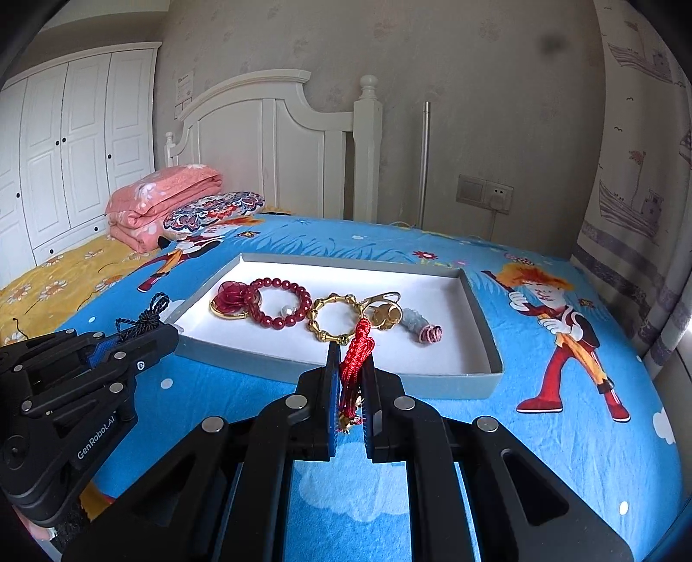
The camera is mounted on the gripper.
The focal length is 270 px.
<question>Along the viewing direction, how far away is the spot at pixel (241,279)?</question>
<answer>32.6 cm or so.</answer>
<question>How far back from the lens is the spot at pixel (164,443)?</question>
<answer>13.7 cm.</answer>
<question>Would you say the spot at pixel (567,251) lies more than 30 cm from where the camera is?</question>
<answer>Yep.</answer>
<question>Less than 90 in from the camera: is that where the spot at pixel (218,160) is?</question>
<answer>Yep.</answer>
